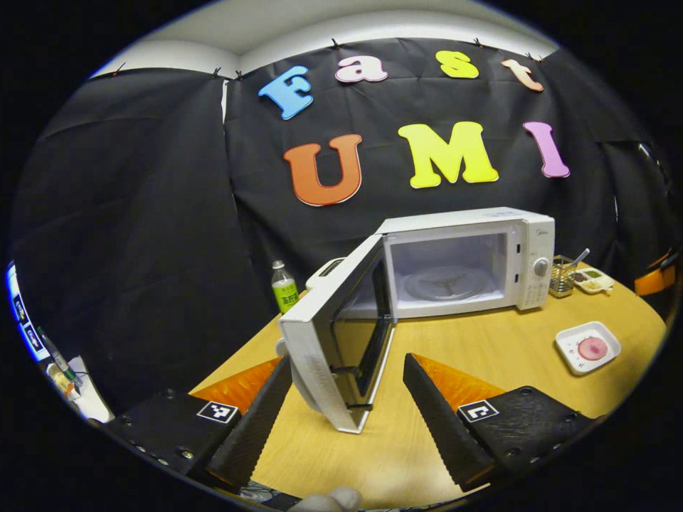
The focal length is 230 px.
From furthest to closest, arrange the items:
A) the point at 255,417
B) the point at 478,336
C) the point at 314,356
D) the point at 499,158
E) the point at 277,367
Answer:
the point at 499,158
the point at 478,336
the point at 314,356
the point at 277,367
the point at 255,417

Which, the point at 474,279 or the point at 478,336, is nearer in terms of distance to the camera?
the point at 478,336

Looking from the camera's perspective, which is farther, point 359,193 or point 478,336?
point 359,193

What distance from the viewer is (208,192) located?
72.2 cm

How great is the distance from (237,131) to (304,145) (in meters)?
0.322

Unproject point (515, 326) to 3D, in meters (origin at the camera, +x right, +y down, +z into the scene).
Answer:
(0.367, 0.169, 0.357)

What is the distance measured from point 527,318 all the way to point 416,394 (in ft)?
1.501

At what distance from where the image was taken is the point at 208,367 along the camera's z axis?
0.686 metres

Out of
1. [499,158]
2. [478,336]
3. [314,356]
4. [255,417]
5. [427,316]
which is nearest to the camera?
[255,417]

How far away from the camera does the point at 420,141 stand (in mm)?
710

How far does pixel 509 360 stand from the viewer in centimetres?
27.5

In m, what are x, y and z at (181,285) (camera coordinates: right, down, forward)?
(-0.564, 0.114, 0.648)

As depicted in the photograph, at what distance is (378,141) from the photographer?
0.744m

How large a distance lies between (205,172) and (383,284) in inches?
30.83

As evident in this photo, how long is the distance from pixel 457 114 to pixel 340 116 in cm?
46.8

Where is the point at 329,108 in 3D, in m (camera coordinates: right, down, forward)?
(-0.059, -0.678, 0.740)

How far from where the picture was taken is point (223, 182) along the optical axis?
30.38 inches

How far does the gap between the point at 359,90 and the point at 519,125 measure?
2.255 ft

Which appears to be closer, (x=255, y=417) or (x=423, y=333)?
(x=255, y=417)

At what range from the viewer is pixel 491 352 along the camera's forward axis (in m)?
0.315

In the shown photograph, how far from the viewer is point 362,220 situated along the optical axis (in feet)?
2.665

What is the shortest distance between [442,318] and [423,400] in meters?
0.438

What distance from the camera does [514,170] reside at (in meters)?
0.623
